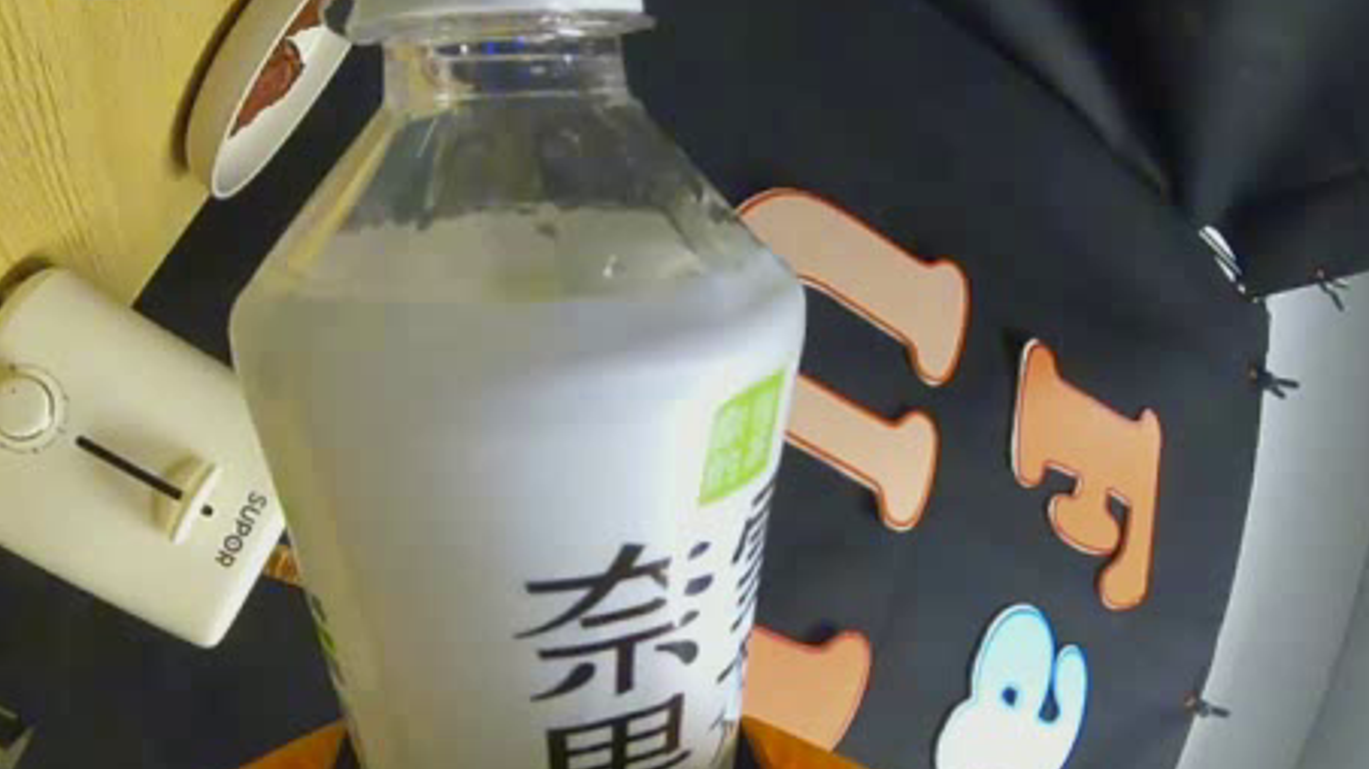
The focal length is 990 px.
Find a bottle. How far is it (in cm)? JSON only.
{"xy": [522, 304], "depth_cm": 8.0}
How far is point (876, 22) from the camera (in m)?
0.952
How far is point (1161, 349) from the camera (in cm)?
104.2
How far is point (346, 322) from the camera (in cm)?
8.2
